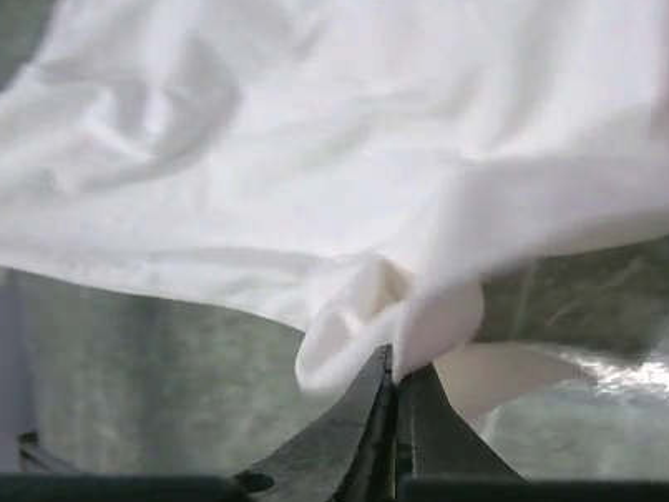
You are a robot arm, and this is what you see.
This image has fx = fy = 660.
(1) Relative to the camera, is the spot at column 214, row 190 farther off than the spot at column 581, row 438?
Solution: Yes.
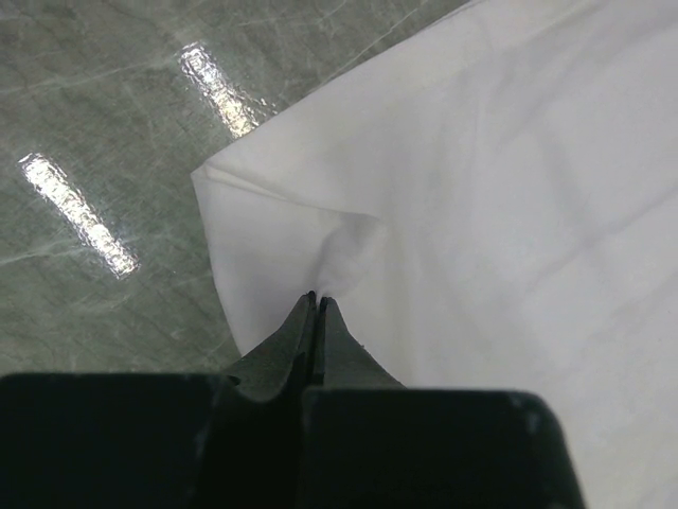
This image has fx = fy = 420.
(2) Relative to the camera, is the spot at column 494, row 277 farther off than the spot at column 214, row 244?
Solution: Yes.
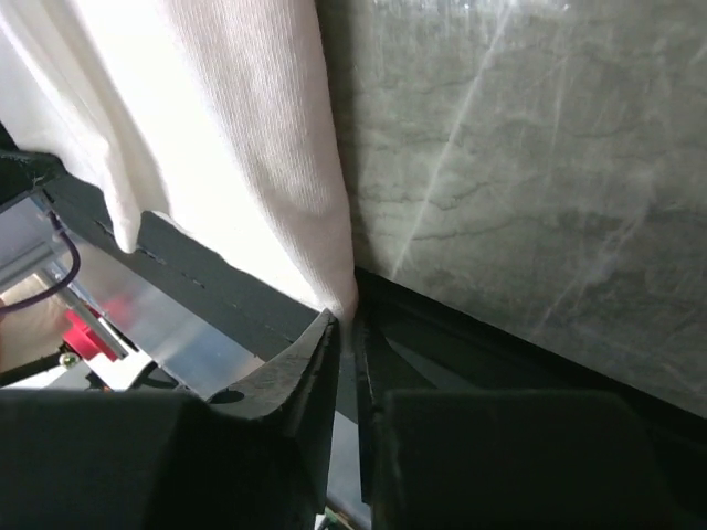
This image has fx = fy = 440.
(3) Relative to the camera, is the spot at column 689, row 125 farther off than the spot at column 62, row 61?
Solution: No.
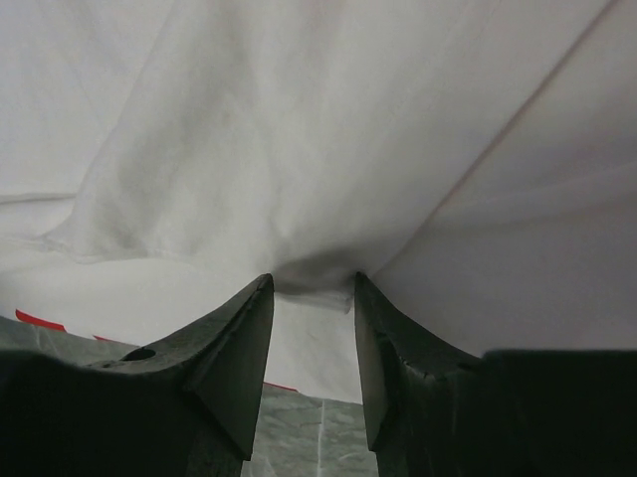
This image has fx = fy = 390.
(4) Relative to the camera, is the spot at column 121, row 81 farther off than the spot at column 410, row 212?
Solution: Yes.
